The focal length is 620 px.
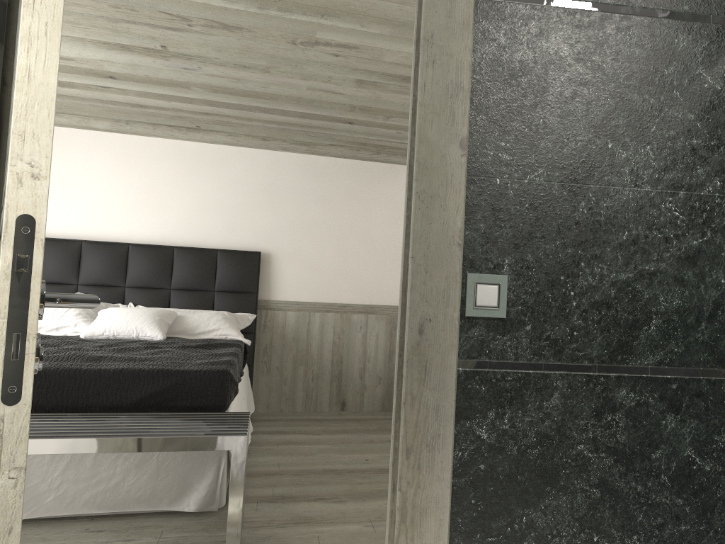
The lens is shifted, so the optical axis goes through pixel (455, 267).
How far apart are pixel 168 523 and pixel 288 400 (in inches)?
124

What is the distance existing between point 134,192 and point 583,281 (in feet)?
18.0

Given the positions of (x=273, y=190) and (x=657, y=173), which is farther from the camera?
(x=273, y=190)

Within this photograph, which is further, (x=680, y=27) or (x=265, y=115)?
(x=265, y=115)

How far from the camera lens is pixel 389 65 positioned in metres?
4.15

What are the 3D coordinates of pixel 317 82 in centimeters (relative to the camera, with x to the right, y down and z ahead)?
(-101, -136, 455)

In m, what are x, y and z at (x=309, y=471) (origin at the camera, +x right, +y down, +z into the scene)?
(-1.02, 1.42, 4.32)

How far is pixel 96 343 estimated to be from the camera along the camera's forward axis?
4536 mm

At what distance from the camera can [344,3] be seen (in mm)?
3293

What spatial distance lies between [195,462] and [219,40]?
254 centimetres

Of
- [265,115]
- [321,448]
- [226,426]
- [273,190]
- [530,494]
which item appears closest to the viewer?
[530,494]

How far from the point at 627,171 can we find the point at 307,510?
273 centimetres

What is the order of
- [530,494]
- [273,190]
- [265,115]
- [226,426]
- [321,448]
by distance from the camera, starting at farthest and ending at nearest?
[273,190] > [265,115] > [321,448] > [226,426] > [530,494]

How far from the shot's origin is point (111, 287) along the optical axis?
584 centimetres

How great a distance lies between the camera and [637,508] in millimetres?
1884

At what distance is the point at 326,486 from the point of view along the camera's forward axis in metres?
3.99

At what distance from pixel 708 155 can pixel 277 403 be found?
5.41m

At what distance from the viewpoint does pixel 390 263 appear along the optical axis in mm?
6748

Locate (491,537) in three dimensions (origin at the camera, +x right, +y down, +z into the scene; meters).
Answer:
(0.11, 0.80, 1.83)

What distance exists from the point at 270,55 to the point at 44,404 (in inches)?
96.6

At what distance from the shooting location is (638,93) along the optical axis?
1.94 meters

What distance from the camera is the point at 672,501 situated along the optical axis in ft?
6.22

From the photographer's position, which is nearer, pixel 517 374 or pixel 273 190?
pixel 517 374
